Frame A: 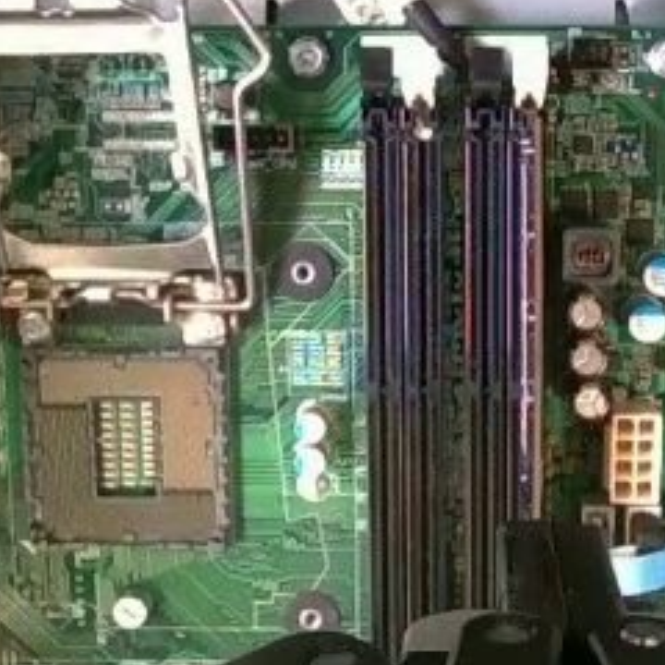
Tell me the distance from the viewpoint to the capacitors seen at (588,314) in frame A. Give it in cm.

roughly 21.4 cm

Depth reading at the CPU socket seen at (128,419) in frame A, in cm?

roughly 22.8 cm

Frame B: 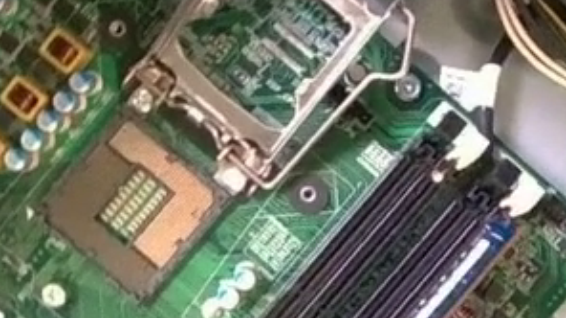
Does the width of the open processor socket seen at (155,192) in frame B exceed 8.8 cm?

no

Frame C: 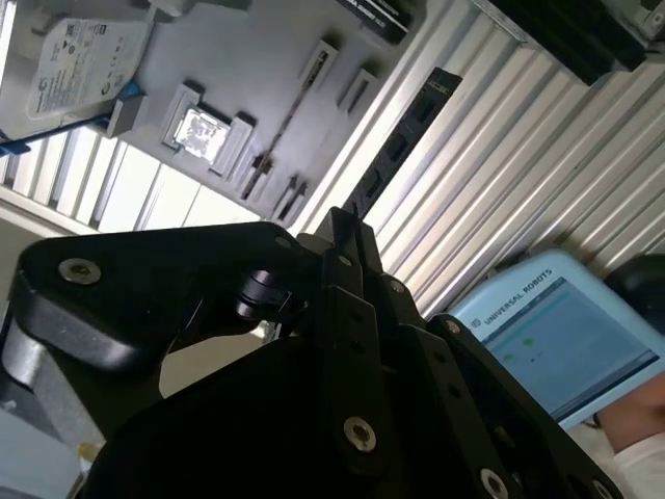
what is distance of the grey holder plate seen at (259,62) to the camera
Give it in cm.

roughly 31.8 cm

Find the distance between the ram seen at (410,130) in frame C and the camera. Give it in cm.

roughly 14.0 cm

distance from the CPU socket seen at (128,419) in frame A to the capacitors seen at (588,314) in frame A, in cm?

roughly 9.8 cm

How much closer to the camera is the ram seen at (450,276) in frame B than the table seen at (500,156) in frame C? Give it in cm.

14.7 cm

